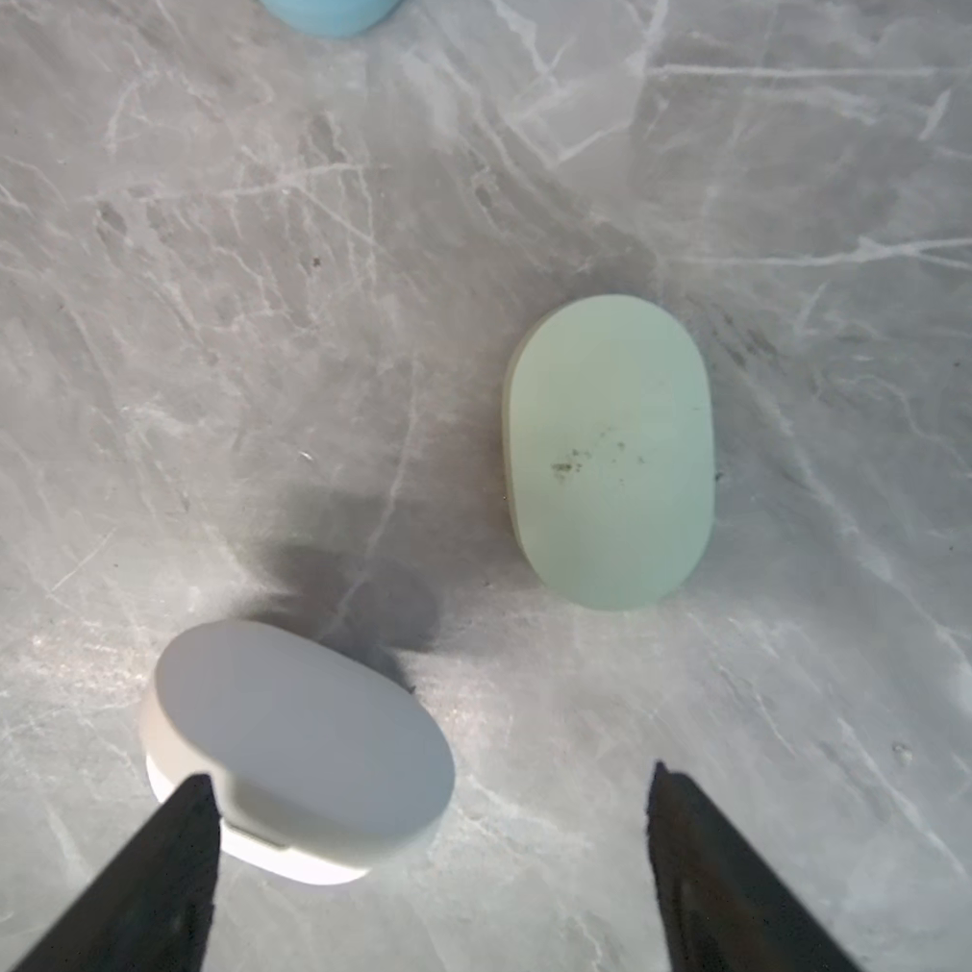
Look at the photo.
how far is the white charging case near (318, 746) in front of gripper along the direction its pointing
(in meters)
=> 0.019 meters
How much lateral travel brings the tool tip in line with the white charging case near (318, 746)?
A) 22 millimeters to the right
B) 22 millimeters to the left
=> B)
